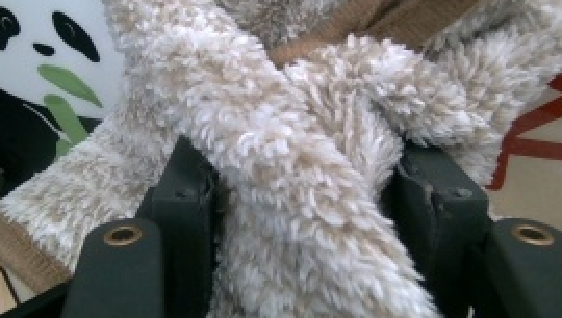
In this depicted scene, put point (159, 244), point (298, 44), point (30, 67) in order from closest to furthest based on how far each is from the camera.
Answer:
point (159, 244) → point (298, 44) → point (30, 67)

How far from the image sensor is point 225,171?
77 millimetres

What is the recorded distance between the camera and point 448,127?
0.085m

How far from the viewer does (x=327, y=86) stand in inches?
3.30

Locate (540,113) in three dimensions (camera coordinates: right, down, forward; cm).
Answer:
(6.0, -1.1, 10.7)

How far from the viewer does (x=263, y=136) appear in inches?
2.96

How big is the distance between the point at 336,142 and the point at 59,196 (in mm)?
63

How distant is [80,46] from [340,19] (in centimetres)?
9.6

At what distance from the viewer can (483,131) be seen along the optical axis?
8.8cm

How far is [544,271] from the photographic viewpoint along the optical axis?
0.206 ft

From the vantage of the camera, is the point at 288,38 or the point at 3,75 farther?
the point at 3,75

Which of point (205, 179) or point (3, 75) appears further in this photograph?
point (3, 75)

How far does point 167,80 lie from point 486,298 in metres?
0.064

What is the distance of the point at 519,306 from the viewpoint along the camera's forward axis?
60 millimetres

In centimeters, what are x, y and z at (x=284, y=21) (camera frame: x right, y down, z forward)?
(0.1, -2.9, 9.4)

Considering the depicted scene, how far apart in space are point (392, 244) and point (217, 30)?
0.161 ft

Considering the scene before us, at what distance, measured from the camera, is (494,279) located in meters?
0.068

